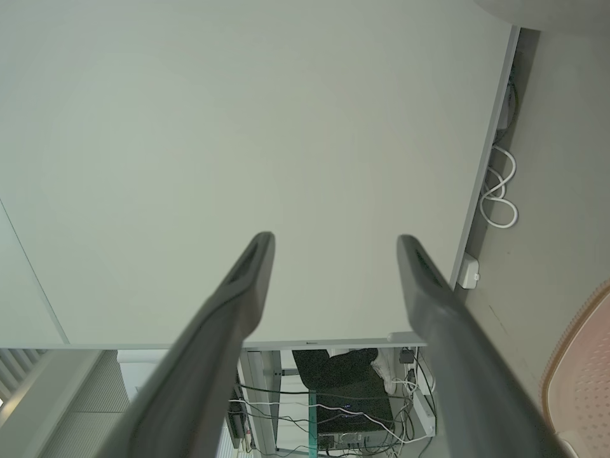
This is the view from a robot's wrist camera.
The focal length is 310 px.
[request] Depth estimate for the surface at (x=189, y=397), please.
Options: 0.10 metres | 0.06 metres
[reply] 0.06 metres
[request] what depth is the partition located at (x=220, y=128) at
Options: 0.18 metres | 1.36 metres | 0.35 metres | 0.69 metres
[reply] 0.69 metres
[request] Estimate the distance that separates the surface at (x=189, y=397) and the surface at (x=377, y=372).
Options: 3.34 metres | 5.27 metres | 1.34 metres | 2.11 metres
[reply] 2.11 metres
[request] Along the viewing direction, how far away is the surface at (x=569, y=374)?
Options: 0.19 metres | 0.40 metres
[reply] 0.40 metres
[request] So how far is the surface at (x=349, y=299) from the partition located at (x=220, y=128)?
Options: 0.32 metres | 0.58 metres
[reply] 0.58 metres
[request] Determine whether the surface at (x=532, y=48) or the surface at (x=349, y=299) is closer to the camera.
Options: the surface at (x=349, y=299) | the surface at (x=532, y=48)
[reply] the surface at (x=532, y=48)
[request] Between the surface at (x=569, y=374) and the surface at (x=569, y=69), what's the distance?
Options: 1.83 metres | 3.36 metres | 0.54 metres | 1.00 metres
[reply] 0.54 metres
